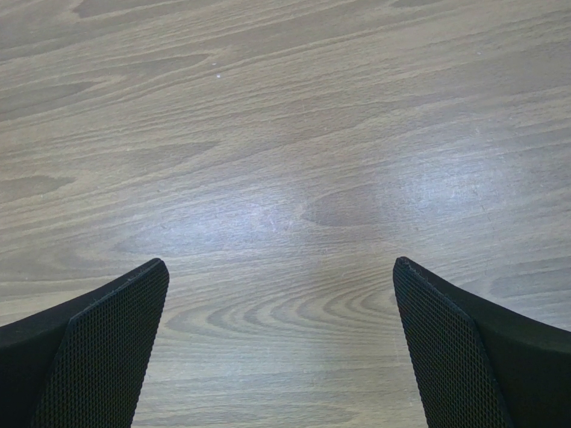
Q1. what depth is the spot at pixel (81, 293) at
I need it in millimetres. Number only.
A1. 330

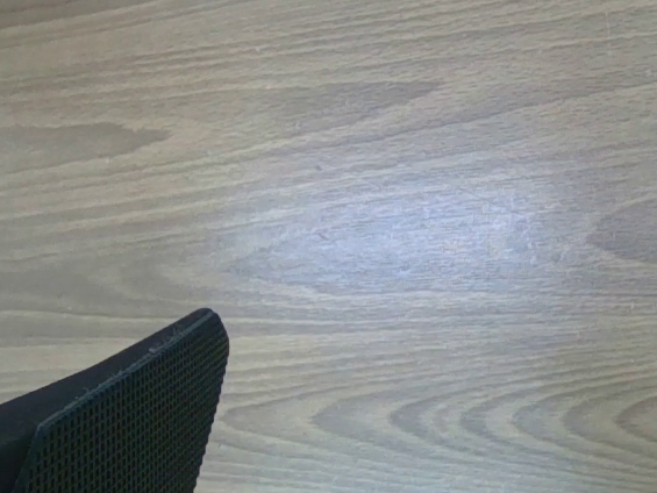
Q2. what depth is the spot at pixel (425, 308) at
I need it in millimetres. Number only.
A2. 307

